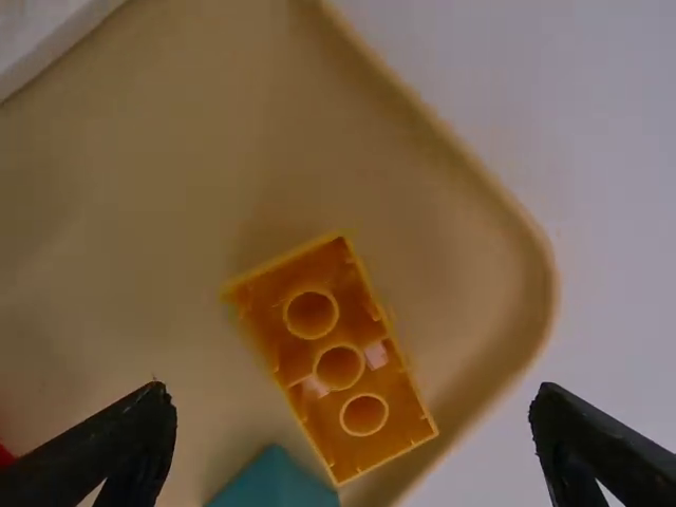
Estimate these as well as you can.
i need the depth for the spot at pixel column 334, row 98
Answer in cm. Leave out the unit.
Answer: 10.7
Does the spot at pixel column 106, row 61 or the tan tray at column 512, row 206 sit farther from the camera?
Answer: tan tray at column 512, row 206
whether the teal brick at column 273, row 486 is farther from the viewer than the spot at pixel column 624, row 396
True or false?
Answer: false
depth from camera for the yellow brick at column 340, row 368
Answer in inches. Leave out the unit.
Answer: 4.2
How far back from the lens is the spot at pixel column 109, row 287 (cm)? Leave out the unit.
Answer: 10.9
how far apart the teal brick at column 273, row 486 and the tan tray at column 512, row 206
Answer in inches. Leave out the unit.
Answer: 4.3
